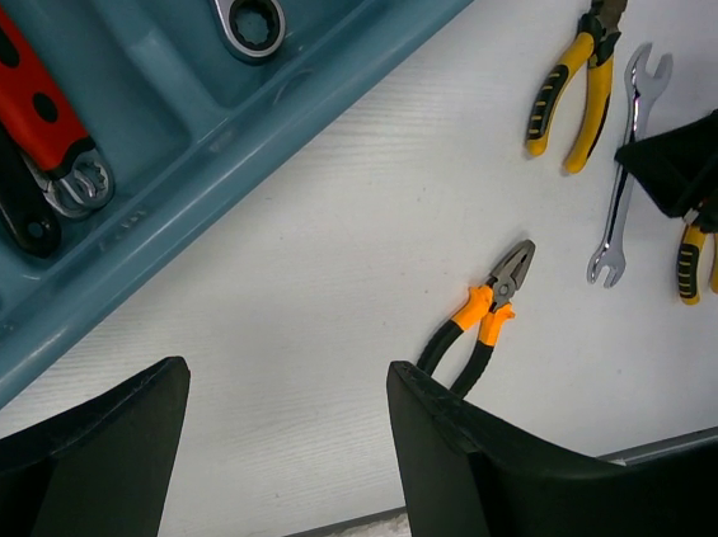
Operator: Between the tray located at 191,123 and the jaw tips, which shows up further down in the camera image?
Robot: In the camera image, the jaw tips appear further down.
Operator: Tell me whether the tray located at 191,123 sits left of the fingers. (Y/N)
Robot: Y
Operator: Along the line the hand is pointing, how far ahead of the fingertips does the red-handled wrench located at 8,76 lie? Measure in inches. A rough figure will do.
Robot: About 5 in.
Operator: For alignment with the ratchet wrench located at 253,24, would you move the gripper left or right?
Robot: For the ratchet wrench located at 253,24, it's left.
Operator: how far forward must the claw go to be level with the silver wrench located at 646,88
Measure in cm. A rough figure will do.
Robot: 28 cm in the pointing direction.
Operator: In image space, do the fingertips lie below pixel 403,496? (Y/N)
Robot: N.
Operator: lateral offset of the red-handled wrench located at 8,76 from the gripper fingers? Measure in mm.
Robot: About 127 mm left.
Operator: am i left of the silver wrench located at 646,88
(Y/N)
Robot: Y
